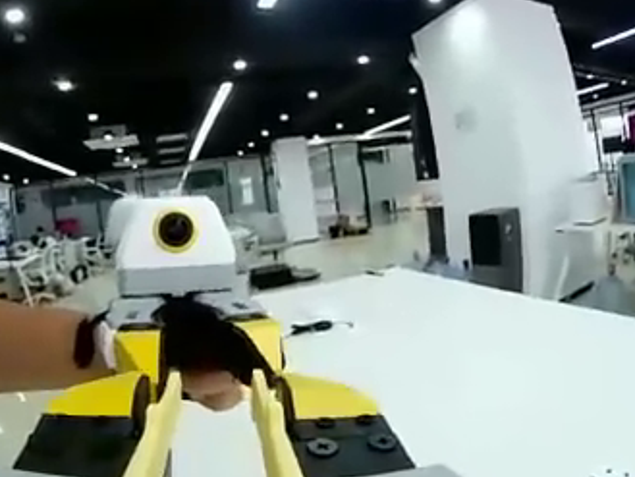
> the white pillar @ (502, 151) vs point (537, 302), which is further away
the white pillar @ (502, 151)
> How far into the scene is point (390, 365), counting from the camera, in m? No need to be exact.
1.01 metres
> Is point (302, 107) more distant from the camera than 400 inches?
no
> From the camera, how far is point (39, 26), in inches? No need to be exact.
88 inches
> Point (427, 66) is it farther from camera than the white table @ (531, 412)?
yes
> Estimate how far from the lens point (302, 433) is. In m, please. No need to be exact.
0.08 metres
